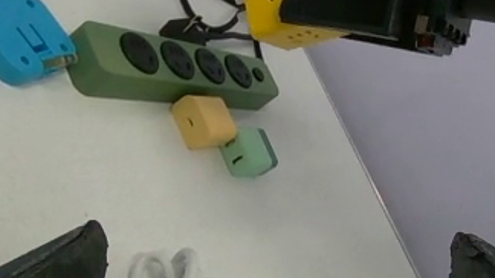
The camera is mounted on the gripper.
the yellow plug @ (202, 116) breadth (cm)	4.5
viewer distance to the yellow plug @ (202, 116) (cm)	49.0
